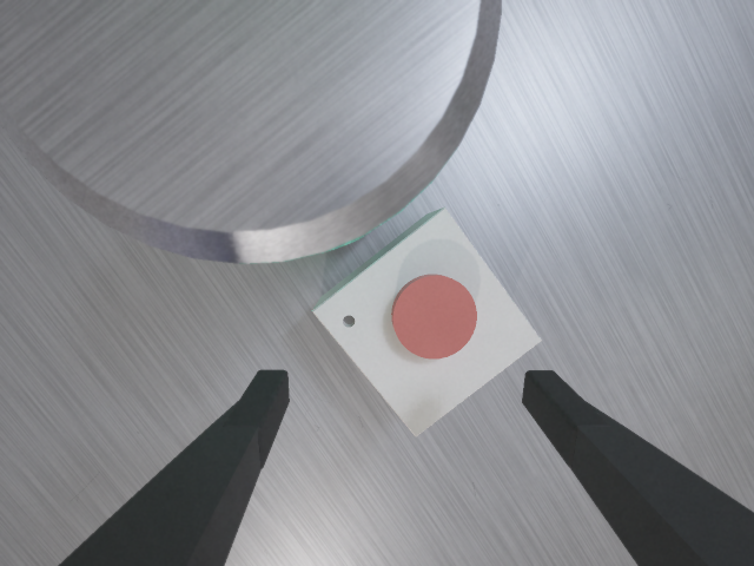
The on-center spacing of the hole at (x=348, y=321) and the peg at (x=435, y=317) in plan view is 3 cm.
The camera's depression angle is 83 degrees.
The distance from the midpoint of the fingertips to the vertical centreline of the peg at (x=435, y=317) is 2 cm.
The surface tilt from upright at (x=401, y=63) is 90 degrees.
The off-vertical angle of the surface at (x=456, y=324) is 90 degrees.
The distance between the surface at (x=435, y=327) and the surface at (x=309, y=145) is 10 cm.
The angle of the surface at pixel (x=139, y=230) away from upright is 45 degrees.
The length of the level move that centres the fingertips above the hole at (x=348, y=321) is 2 cm.
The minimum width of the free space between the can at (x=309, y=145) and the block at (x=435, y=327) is 1 cm.
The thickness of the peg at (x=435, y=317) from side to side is 3 cm.
